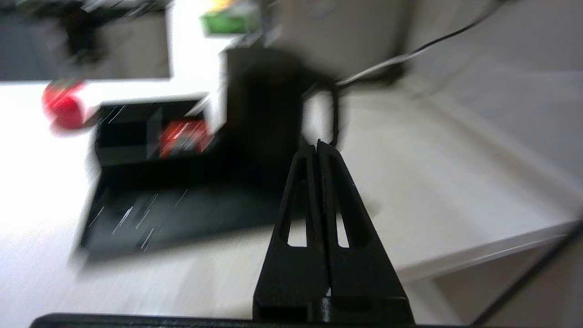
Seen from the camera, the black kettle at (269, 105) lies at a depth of 36.4 centimetres.
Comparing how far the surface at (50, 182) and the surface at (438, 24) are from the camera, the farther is the surface at (438, 24).
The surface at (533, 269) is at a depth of 51.8 centimetres.
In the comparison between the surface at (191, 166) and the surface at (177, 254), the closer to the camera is the surface at (177, 254).
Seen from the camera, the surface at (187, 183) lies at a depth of 42.6 centimetres.
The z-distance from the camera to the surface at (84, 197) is 40.8 centimetres.
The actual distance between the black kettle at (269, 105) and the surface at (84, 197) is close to 29.1 centimetres.
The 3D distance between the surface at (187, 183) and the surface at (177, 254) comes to 11.2 centimetres.
